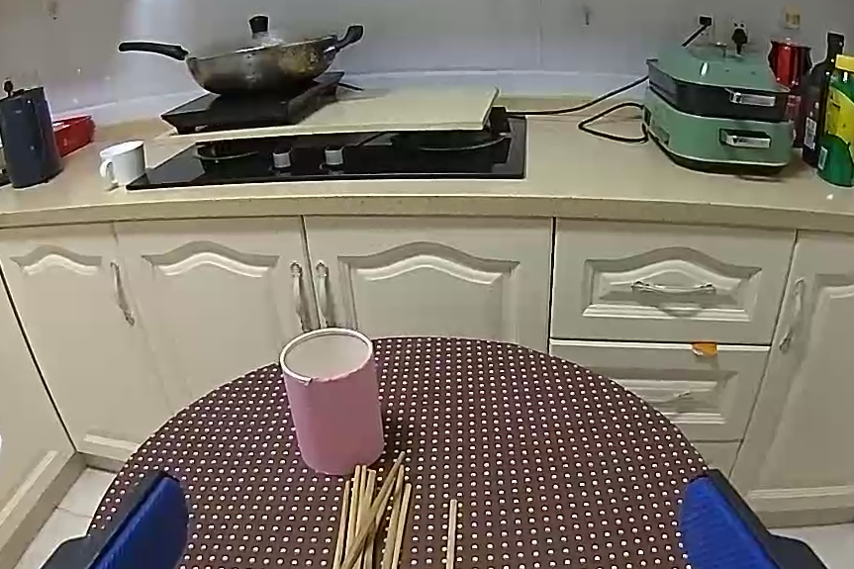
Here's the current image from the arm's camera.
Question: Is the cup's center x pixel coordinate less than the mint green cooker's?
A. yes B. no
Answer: A

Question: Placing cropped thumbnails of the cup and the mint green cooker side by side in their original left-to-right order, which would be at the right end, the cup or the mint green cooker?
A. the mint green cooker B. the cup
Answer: A

